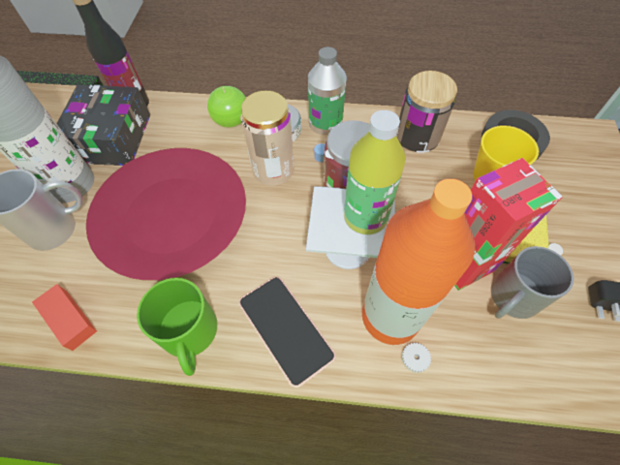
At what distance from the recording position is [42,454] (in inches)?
52.03

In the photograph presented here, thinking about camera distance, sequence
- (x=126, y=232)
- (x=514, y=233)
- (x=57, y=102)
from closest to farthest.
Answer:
(x=514, y=233) → (x=126, y=232) → (x=57, y=102)

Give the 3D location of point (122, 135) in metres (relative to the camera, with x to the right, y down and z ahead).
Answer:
(-0.331, -0.172, 0.709)

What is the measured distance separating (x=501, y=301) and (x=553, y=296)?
8.0cm

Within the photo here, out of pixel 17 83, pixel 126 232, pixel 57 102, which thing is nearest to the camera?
pixel 17 83

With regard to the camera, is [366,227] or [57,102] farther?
[57,102]

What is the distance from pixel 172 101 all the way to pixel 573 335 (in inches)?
32.58

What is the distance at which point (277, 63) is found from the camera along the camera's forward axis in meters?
2.29

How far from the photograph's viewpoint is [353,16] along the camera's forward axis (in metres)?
2.50

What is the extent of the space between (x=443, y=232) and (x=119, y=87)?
2.226ft

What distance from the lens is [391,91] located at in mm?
2163

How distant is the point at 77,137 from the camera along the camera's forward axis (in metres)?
0.69

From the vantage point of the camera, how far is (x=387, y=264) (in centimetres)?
40.8

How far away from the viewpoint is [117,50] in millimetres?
709

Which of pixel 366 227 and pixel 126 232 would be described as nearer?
pixel 366 227

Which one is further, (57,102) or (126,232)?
(57,102)

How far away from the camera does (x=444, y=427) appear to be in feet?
4.42

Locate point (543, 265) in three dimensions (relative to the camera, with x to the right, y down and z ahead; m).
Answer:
(0.338, 0.048, 0.581)

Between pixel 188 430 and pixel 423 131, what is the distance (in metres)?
1.23

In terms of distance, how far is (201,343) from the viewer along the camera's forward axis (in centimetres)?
55.1

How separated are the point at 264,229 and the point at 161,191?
203mm

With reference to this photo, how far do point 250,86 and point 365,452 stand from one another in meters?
1.83

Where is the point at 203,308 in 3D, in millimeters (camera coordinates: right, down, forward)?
(-137, 99, 521)
